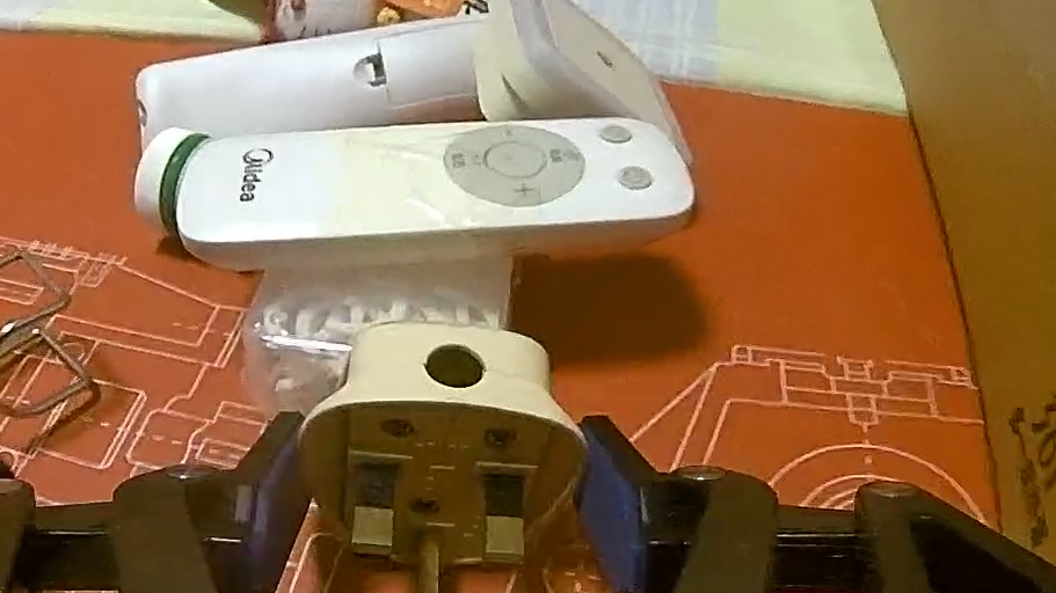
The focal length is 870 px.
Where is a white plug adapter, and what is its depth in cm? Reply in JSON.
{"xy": [441, 434], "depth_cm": 12.1}
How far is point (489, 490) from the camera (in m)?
0.13
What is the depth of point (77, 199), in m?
0.26
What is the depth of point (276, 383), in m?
0.18
